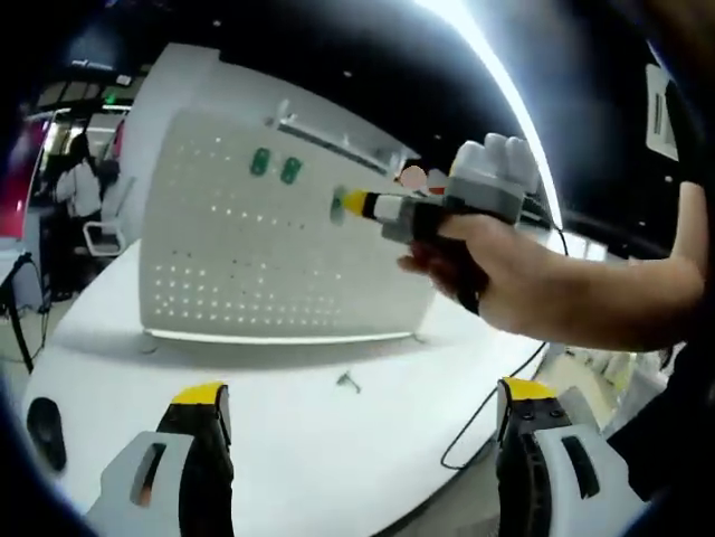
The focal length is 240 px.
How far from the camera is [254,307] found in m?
0.390

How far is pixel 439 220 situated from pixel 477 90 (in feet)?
9.944

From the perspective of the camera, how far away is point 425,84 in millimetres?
2044

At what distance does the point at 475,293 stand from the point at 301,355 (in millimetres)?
356

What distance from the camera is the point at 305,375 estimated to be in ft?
1.233

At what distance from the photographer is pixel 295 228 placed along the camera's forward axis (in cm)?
38.9

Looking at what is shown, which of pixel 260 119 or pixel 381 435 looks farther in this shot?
pixel 260 119

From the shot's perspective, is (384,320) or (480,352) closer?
(384,320)

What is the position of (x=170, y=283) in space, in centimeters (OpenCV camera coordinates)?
(-30.3, 1.5, 28.8)

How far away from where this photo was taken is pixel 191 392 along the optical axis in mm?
73

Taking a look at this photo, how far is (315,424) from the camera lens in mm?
274

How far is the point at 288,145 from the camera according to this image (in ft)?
1.080

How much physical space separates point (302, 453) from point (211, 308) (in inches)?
10.65

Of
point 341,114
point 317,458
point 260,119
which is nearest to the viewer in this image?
point 317,458

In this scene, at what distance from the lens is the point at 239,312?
0.376m

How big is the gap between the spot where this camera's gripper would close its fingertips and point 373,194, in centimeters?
16.1

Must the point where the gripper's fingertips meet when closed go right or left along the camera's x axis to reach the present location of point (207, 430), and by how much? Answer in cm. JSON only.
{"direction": "left", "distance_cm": 4.9}

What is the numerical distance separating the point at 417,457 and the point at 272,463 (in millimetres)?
192

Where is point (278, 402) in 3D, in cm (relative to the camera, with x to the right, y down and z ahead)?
(-11.8, 18.3, 29.0)

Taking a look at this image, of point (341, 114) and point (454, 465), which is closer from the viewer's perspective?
point (454, 465)

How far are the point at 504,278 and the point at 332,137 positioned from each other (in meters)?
3.148

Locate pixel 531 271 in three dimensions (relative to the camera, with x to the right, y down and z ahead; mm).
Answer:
(104, -2, 118)

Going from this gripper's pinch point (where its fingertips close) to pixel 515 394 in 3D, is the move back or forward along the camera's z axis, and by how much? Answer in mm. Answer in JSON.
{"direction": "back", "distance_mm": 44}

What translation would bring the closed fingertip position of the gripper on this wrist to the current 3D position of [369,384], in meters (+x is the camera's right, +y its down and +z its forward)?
(0.018, 0.152, 0.280)

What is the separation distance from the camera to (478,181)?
15.5 cm

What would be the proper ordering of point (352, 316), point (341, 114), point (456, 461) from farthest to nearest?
point (341, 114) > point (352, 316) > point (456, 461)

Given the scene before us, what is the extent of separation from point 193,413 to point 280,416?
253 millimetres
